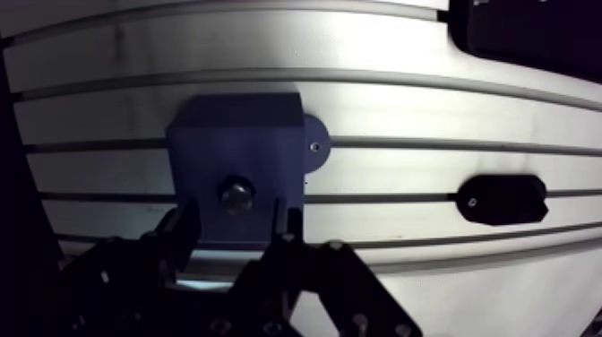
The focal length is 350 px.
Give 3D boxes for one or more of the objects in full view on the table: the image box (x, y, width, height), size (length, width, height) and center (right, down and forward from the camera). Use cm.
1. black plastic part: [455, 175, 93, 51], [9.7, 3.5, 3.9], [18.4, 2.4, 26.2] cm

